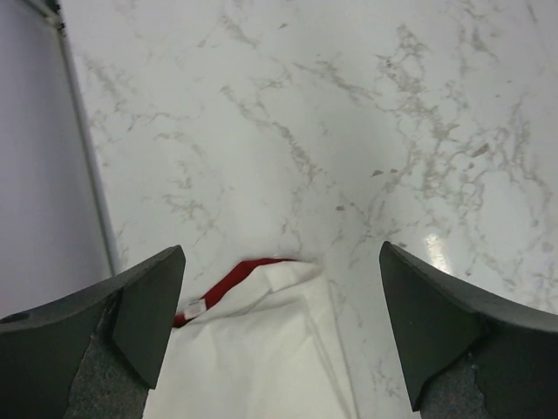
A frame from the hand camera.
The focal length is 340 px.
How far away does the folded white t-shirt at pixel x=262, y=358 sit from the point where this was shot? Answer: It's roughly 34.9 centimetres from the lens.
If I'm looking through this camera, how far away is the red t-shirt at pixel x=234, y=278? Answer: 41.5 centimetres from the camera.
From the camera, how far is the surface at x=367, y=151? Answer: Around 42.2 centimetres.
I'd like the distance from the camera to the surface at x=305, y=276. Answer: Close to 38.5 centimetres.
